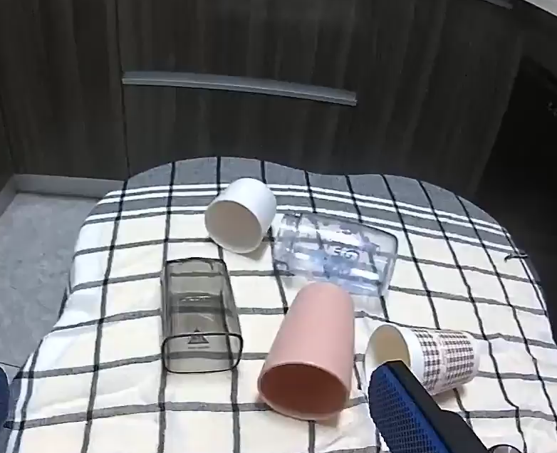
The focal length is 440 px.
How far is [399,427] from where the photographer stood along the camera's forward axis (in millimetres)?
96

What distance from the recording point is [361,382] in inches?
14.91

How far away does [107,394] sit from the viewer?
1.059 ft

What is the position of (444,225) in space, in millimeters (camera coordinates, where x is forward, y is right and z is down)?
(580, 233, -3)

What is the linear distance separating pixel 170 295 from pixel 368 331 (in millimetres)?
199

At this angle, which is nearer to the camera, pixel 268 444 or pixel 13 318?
pixel 268 444

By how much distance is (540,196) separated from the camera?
851 millimetres

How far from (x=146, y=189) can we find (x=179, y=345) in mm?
250

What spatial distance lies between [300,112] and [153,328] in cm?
80.3

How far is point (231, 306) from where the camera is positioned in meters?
0.394

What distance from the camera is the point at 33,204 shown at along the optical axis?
3.943 ft

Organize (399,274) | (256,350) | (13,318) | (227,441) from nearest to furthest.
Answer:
(227,441) → (256,350) → (399,274) → (13,318)

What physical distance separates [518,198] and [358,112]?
453 mm

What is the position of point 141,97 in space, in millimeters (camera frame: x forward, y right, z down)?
(1038, -338, -331)

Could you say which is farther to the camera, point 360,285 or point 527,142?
point 527,142

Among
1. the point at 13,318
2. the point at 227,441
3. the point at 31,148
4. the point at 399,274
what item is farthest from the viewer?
the point at 31,148

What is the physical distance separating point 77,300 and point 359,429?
0.959 ft

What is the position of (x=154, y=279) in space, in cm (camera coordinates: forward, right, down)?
(43.3, -12.7, 5.5)

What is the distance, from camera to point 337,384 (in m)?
0.333

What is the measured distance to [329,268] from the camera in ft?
1.438

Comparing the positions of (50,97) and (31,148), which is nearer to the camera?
(50,97)

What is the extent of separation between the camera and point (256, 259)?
48.0 cm

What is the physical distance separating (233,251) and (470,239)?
0.327 metres
